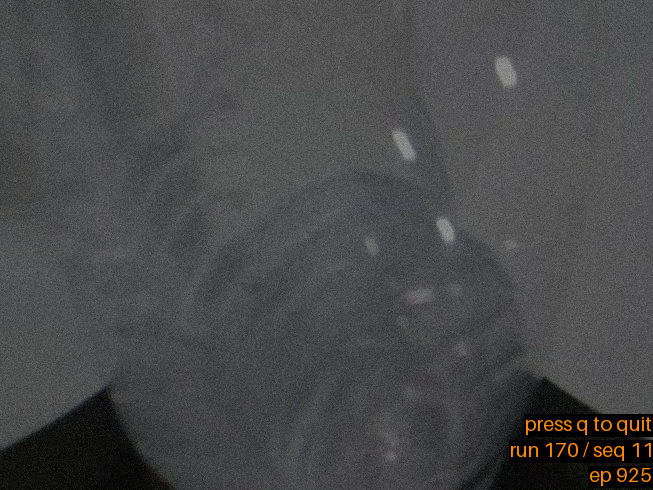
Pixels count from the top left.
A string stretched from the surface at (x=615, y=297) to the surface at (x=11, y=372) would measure 0.352 metres.
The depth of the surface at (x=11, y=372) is 0.214 metres.
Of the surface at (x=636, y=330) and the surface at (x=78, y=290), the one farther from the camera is the surface at (x=636, y=330).
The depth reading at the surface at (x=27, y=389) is 0.219 metres.
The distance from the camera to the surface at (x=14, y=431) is 0.212 metres.
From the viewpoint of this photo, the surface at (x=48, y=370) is 0.227 metres away.
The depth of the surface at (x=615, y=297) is 0.341 metres.
